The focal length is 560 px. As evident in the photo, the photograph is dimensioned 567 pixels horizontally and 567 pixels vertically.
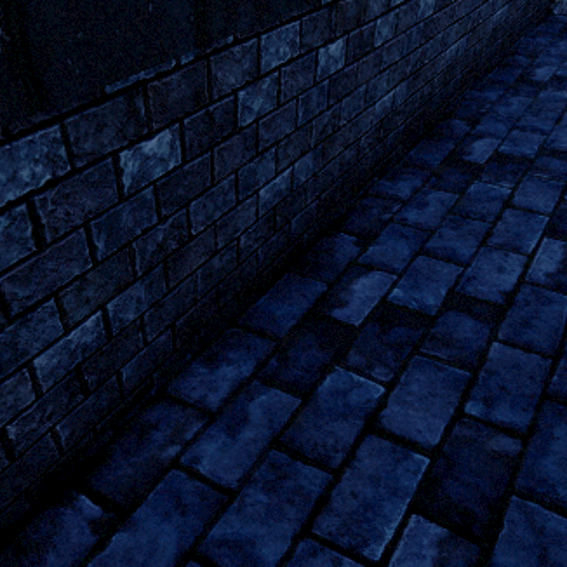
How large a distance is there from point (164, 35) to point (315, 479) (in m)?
1.49

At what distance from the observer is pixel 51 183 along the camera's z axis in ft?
4.92

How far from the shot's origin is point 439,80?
4612 millimetres

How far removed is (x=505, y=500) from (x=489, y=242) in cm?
176

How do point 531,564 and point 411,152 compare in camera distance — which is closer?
point 531,564

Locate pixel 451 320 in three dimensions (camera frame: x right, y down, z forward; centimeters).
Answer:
(78, 20, 272)

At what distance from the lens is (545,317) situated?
274cm

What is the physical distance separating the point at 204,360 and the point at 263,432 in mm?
484

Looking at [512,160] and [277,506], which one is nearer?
[277,506]

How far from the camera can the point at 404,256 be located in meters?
3.14

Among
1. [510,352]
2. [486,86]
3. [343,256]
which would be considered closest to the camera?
[510,352]

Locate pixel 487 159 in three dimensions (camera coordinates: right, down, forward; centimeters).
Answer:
(142, -83, 432)

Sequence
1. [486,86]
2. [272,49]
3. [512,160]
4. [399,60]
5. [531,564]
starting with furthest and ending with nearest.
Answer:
[486,86], [512,160], [399,60], [272,49], [531,564]

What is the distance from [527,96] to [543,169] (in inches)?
58.7

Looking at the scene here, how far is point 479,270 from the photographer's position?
3073 millimetres

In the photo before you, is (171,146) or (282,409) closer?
(171,146)

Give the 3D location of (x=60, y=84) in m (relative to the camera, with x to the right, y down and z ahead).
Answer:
(-0.57, -0.49, 1.45)

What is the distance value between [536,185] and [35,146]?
337 centimetres

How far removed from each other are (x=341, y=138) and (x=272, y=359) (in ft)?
4.60

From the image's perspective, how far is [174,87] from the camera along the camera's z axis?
1861 mm

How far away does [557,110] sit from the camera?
5.09 meters

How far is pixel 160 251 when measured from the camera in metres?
2.02

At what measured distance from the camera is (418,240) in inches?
130
